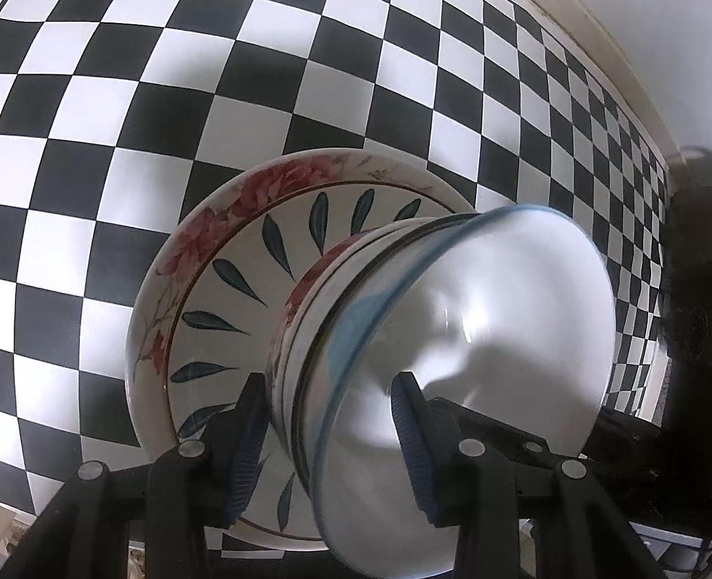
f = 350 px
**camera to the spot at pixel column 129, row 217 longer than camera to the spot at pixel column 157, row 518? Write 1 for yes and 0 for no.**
1

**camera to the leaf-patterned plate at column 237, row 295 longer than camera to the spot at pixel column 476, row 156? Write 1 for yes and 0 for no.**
0

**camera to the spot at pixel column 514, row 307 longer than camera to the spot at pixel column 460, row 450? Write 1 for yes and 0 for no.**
1

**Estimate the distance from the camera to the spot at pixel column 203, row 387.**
5.3 inches

